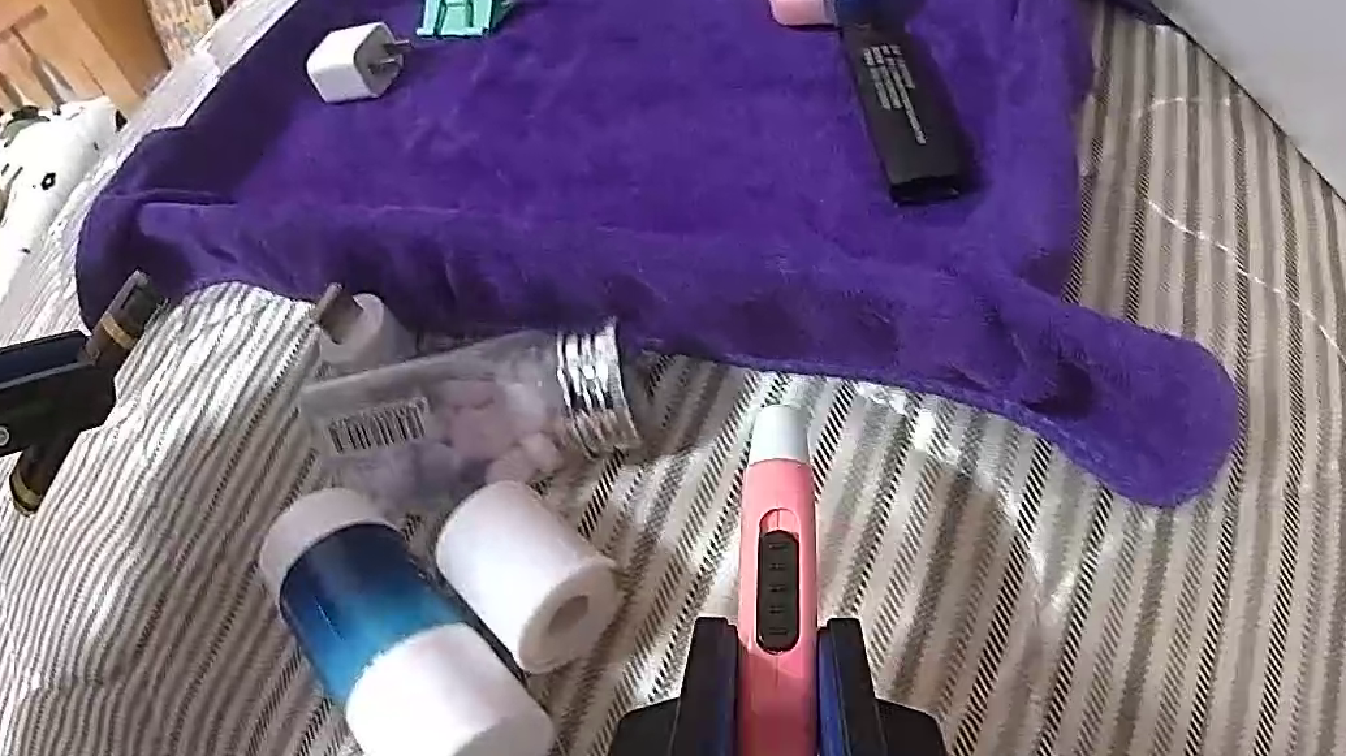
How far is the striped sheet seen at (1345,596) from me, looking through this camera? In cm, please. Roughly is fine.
Roughly 15cm
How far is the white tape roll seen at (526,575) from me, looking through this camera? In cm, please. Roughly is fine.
Roughly 15cm
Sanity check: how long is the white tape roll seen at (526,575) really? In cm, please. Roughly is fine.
Roughly 4cm
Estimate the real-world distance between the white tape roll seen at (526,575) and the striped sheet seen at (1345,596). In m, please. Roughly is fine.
Roughly 0.18m
